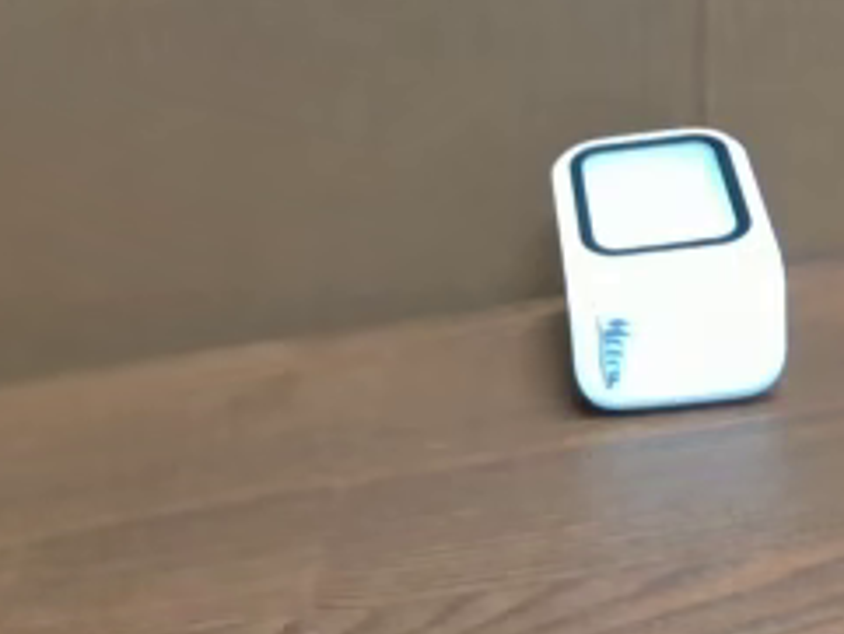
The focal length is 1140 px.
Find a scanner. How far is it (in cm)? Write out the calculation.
Pixel: (667, 264)
Edges: (565, 282), (781, 258)
Size in the image = sqrt((781 - 565)^2 + (282 - 258)^2) = 217 px
Actual size: about 9.0 cm
Distance from the camera = focal length * actual size / size in the image = 1140 * 9.0 / 217 = 47.3 cm
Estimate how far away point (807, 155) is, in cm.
59.5
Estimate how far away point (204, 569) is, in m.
0.446
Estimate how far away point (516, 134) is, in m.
0.592
